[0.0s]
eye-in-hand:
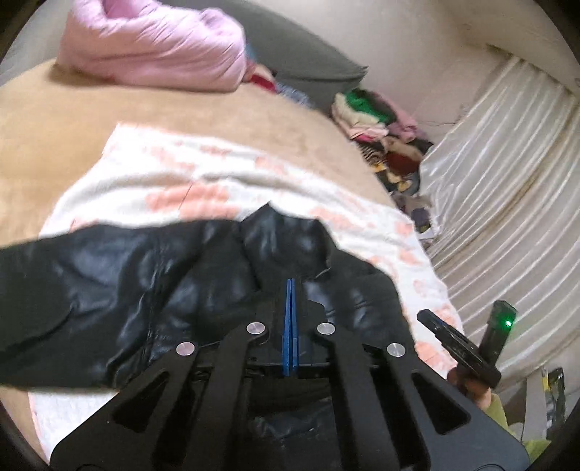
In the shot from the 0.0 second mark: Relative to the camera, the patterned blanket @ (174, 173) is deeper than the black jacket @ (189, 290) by 9.0 cm.
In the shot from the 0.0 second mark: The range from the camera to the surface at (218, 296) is 24.3 cm.
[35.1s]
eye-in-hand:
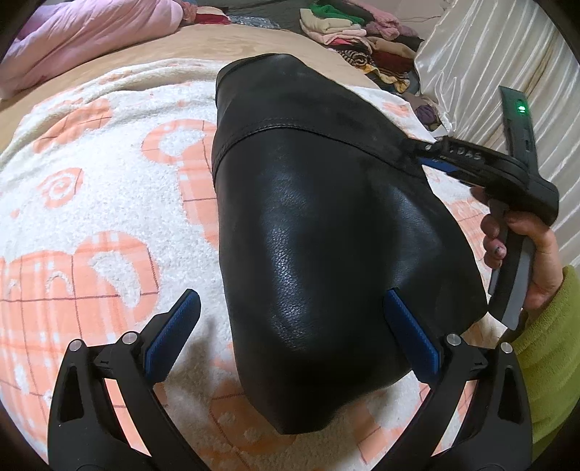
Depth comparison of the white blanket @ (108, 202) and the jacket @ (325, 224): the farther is the white blanket.
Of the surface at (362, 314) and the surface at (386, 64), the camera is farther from the surface at (386, 64).
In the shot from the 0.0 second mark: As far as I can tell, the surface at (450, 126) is 160.9 cm from the camera.
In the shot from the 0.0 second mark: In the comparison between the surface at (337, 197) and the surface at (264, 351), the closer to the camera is the surface at (264, 351).
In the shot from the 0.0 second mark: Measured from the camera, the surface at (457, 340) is 19.4 cm away.
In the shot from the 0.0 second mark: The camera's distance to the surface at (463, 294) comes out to 132.0 cm.
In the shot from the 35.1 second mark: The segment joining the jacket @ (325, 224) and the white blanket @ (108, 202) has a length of 18.5 cm.
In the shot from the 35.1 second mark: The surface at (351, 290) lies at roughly 9.2 cm from the camera.
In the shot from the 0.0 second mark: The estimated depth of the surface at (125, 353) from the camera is 13.2 cm.
